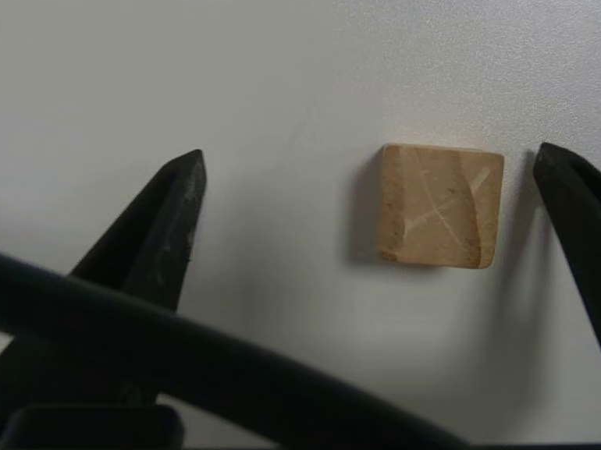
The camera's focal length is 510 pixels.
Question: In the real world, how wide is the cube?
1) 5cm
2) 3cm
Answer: 2) 3cm

